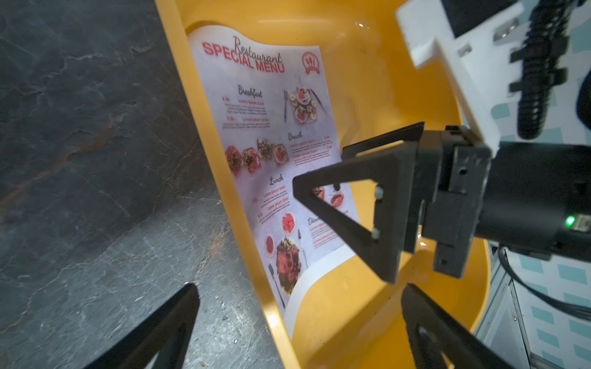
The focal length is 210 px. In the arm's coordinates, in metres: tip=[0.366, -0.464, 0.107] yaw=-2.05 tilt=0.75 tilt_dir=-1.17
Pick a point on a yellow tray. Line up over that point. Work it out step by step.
Yellow tray: pixel (349, 331)
Going straight down, the gripper lands at: (243, 252)
Error right in the picture ≈ 0.113 m
Error up in the picture ≈ -0.090 m
Picture right, in the arm's axes = (cos(yaw), sin(yaw)) = (cos(-2.05), sin(-2.05)) = (-0.461, -0.887)
Picture up, in the arm's axes = (-sin(yaw), cos(yaw)) = (0.887, -0.461)
Move = error right × picture right + error up × picture up = 0.113 × (-0.461, -0.887) + (-0.090) × (0.887, -0.461) = (-0.132, -0.059) m
Goal = tip + move = (0.366, -0.464) + (-0.132, -0.059) = (0.234, -0.523) m
Distance to move = √((-0.132)² + (-0.059)²) = 0.145 m
Lined up to begin with (within 0.02 m)? 0.145 ≥ 0.02, so no
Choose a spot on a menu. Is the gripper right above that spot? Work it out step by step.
Menu: pixel (265, 89)
Going straight down, the gripper lands at: (243, 252)
Error right in the picture ≈ 0.015 m
Error up in the picture ≈ 0.132 m
Picture right, in the arm's axes = (cos(yaw), sin(yaw)) = (cos(-2.05), sin(-2.05)) = (-0.461, -0.887)
Picture up, in the arm's axes = (-sin(yaw), cos(yaw)) = (0.887, -0.461)
Move = error right × picture right + error up × picture up = 0.015 × (-0.461, -0.887) + 0.132 × (0.887, -0.461) = (0.110, -0.074) m
Goal = tip + move = (0.366, -0.464) + (0.110, -0.074) = (0.476, -0.538) m
Distance to move = √(0.110² + (-0.074)²) = 0.133 m
Lined up (within 0.02 m)? 0.133 ≥ 0.02, so no
